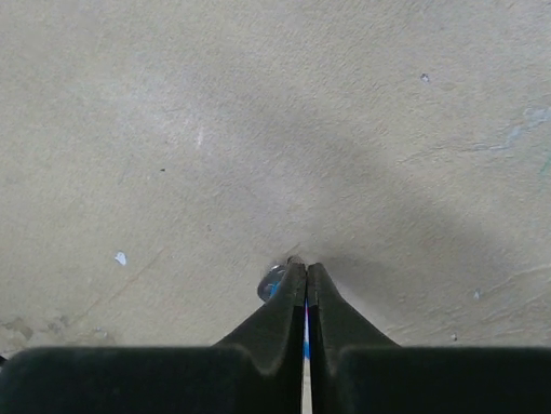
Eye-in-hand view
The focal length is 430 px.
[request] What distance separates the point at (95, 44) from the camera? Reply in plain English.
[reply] The camera's distance to the point at (95, 44) comes out to 6.2 inches.
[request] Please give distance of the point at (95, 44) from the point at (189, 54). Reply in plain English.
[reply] From the point at (95, 44) to the point at (189, 54) it is 1.4 inches.
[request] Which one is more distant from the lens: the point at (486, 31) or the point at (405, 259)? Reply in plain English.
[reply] In terms of distance to the camera, between the point at (486, 31) and the point at (405, 259) the larger belongs to the point at (405, 259).
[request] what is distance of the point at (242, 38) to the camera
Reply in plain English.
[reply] The estimated depth of the point at (242, 38) from the camera is 5.7 inches.
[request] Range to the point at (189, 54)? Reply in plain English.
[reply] Looking through the camera, the point at (189, 54) is about 5.9 inches away.
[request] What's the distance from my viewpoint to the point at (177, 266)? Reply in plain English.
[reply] From the lens, the point at (177, 266) is about 7.1 inches away.
